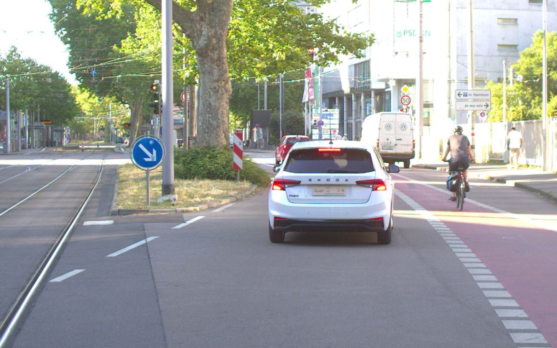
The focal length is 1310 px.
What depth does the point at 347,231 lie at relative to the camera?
1747cm

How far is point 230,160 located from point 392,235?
63.0 feet

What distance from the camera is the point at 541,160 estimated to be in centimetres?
5628

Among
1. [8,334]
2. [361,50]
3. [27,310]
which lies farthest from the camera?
[361,50]

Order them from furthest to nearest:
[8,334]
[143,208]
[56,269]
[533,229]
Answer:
[143,208] → [533,229] → [56,269] → [8,334]

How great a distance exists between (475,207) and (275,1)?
21391mm

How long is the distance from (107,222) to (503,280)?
10.4 metres

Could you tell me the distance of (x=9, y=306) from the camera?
38.6ft

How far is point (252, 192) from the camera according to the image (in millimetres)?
31279

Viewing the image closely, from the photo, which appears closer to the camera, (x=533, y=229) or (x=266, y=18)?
(x=533, y=229)

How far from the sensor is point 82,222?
920 inches

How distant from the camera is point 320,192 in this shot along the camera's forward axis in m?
17.5

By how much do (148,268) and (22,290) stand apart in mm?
2247

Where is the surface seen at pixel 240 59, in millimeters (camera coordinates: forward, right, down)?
(46168, -1320, -3999)

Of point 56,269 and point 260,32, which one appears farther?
point 260,32

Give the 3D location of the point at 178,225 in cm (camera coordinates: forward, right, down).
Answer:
(2176, -165, 84)

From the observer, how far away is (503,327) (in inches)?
421

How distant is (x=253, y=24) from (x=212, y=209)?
1920 cm

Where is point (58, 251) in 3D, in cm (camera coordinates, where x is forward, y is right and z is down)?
(1735, -290, 101)

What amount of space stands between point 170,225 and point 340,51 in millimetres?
28259

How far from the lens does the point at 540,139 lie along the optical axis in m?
57.2

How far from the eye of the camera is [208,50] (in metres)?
37.8

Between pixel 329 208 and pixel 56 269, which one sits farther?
pixel 329 208
